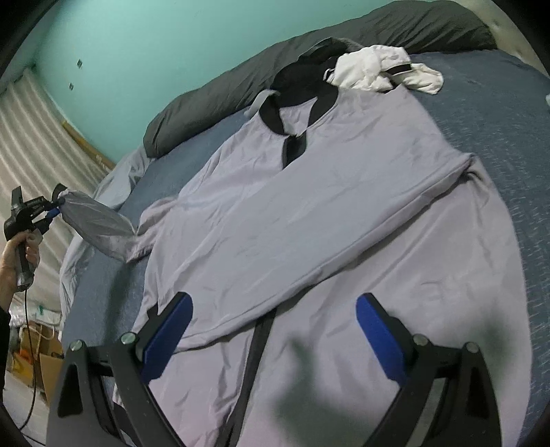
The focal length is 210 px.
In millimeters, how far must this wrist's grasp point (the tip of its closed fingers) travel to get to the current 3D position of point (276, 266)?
71

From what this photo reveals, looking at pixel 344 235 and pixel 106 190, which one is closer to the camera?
pixel 344 235

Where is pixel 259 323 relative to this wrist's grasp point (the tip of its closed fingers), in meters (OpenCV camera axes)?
(-0.015, 0.041, 0.048)

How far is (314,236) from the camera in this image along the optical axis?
20.0 cm

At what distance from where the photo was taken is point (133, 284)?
0.35 metres

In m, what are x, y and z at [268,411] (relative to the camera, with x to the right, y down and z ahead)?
(-0.004, 0.132, 0.121)

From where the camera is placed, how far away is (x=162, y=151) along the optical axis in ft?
2.98

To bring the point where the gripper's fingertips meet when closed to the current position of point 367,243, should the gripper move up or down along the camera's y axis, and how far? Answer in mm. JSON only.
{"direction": "up", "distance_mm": 30}

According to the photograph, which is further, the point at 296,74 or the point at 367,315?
the point at 296,74

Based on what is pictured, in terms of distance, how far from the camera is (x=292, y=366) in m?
0.14

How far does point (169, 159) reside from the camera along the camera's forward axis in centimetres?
82.3

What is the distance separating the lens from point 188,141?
0.83 metres

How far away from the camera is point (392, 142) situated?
0.20 meters

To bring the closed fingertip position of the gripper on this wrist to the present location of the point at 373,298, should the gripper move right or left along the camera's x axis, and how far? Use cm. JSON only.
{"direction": "right", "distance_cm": 4.9}

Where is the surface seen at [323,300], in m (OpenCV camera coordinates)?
(0.039, 0.051, 0.161)

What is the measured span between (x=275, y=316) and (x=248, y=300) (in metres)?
0.03

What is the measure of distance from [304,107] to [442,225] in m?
0.34

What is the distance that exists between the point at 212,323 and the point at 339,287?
12.9cm

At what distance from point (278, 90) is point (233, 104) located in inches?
13.85

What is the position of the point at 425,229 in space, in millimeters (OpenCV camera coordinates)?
(128, -5, 148)

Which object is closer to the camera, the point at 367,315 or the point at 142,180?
the point at 367,315

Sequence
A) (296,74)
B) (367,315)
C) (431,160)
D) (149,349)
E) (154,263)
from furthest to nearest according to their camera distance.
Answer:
1. (296,74)
2. (154,263)
3. (431,160)
4. (367,315)
5. (149,349)

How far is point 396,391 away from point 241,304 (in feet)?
0.50

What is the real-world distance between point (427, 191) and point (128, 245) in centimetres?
53.2

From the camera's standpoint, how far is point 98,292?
44.7 cm

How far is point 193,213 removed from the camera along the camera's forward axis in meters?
0.33

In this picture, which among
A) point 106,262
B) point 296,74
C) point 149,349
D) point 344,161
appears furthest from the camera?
point 106,262
